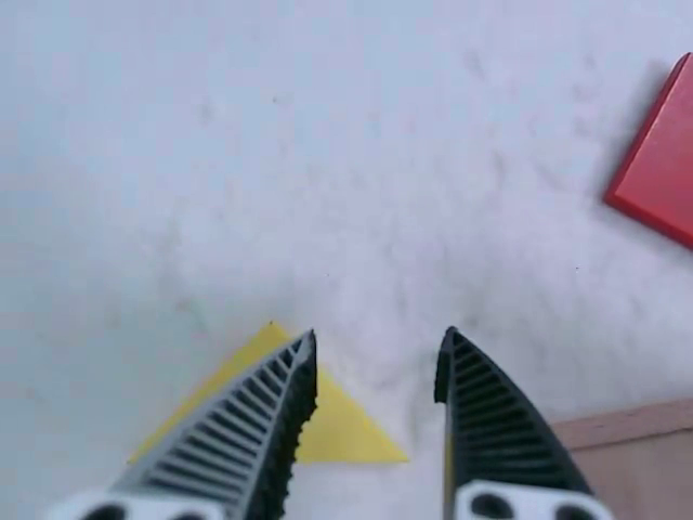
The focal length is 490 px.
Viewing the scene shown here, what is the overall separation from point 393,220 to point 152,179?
0.311 feet

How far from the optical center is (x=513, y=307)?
0.179 m

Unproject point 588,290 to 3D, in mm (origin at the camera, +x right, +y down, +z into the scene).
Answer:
(89, 11, 180)

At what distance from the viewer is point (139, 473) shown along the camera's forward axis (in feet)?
0.270

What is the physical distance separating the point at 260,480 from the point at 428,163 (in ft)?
0.449

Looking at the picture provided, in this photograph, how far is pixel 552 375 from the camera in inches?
6.89

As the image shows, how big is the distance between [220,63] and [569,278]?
0.159m

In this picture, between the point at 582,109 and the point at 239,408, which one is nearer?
the point at 239,408

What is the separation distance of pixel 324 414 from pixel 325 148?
9.9 centimetres

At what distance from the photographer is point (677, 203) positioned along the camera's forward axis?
0.177 metres

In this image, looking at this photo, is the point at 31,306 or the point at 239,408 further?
the point at 31,306

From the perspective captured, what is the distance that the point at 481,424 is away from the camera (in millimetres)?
96

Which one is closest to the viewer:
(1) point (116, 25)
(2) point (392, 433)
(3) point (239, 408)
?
(3) point (239, 408)

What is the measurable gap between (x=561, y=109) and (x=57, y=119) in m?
0.198

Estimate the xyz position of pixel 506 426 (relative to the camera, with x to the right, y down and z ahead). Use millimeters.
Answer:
(31, 32, 94)

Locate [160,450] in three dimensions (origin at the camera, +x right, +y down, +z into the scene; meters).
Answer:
(-0.033, 0.034, 0.088)

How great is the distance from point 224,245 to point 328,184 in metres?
0.046

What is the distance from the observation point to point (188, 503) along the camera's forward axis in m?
0.075

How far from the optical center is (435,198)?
0.610 ft

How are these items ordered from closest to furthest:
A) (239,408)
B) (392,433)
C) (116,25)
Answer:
1. (239,408)
2. (392,433)
3. (116,25)

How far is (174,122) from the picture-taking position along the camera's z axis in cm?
19.4

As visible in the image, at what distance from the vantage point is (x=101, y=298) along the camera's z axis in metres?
0.183
